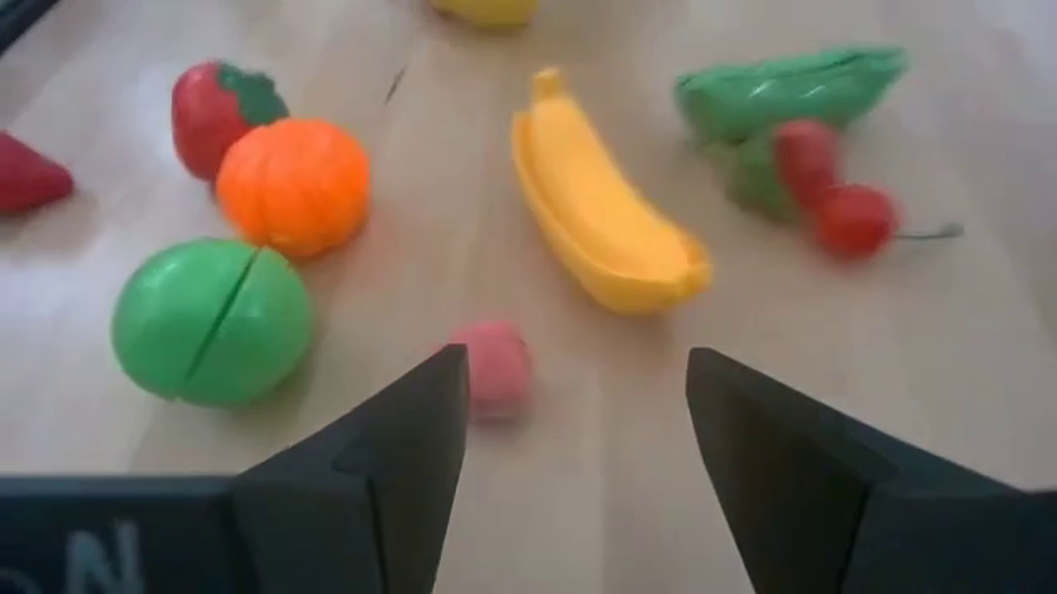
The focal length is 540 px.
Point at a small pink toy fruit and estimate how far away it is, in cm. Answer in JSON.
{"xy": [501, 365], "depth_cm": 15.0}
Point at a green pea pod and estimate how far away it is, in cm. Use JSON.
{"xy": [828, 84], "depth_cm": 20.6}
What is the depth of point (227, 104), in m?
0.20
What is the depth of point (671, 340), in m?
0.18
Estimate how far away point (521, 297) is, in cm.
18.9
